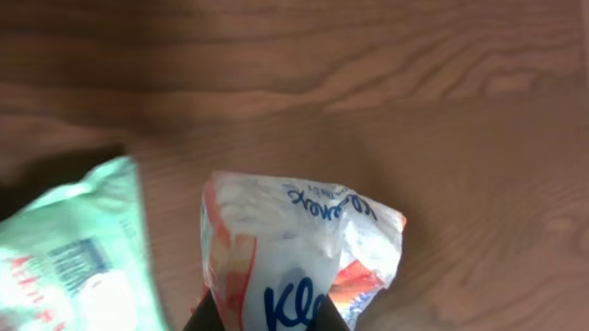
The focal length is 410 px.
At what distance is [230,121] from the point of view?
9.53 inches

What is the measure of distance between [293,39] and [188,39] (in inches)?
3.00

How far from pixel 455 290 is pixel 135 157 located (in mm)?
321

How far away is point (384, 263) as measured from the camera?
0.101 m

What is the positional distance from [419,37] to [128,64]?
9.85 inches

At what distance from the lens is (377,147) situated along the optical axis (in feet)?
1.057

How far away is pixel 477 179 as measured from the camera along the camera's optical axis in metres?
0.412

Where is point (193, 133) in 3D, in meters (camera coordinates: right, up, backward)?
(-0.058, 0.018, -0.227)

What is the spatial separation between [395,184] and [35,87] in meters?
0.262

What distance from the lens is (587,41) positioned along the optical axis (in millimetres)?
584

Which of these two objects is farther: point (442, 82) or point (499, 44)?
point (499, 44)

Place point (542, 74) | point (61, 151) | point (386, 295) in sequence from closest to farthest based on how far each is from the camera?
1. point (61, 151)
2. point (386, 295)
3. point (542, 74)

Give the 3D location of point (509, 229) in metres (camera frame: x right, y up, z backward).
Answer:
(0.229, -0.069, -0.453)

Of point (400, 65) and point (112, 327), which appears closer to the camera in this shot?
point (112, 327)

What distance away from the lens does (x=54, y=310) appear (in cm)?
15.6

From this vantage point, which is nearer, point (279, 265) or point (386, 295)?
point (279, 265)

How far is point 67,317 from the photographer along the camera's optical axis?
0.159 m

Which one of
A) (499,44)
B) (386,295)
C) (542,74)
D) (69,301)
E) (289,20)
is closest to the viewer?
(69,301)

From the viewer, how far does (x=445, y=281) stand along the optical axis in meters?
0.381

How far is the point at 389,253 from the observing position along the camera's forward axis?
10.1 cm

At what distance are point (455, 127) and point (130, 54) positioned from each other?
0.299m

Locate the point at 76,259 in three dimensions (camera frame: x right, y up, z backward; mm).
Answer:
(-91, -39, -161)

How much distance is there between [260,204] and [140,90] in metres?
0.152
